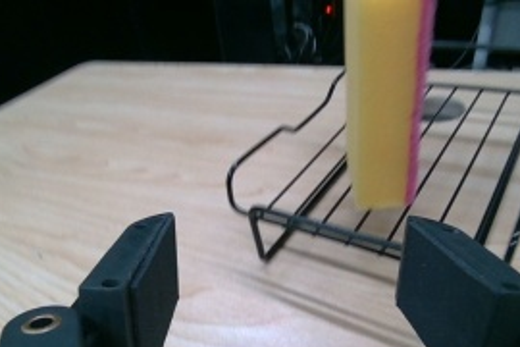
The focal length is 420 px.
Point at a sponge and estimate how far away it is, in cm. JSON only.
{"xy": [388, 24], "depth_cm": 16.2}
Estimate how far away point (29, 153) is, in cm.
44.4
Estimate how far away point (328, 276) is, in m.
0.237
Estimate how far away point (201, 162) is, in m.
0.362
